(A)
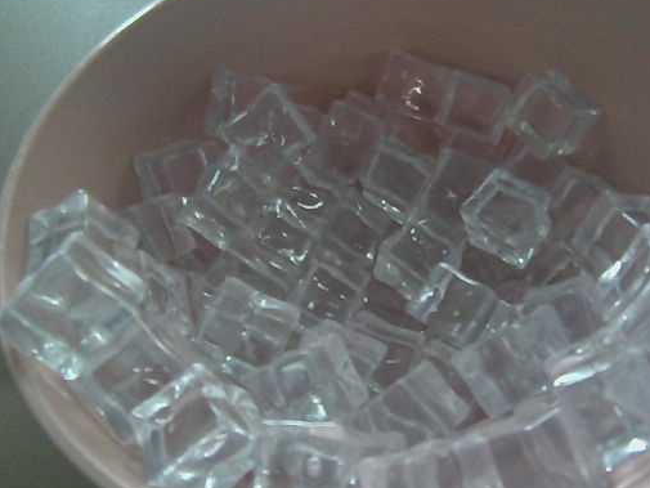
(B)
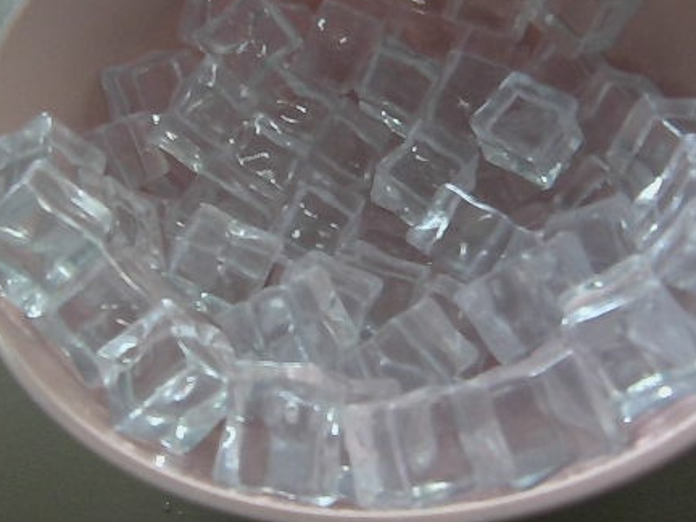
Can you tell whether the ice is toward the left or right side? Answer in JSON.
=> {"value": "right"}
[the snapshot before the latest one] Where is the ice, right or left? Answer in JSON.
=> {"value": "right"}
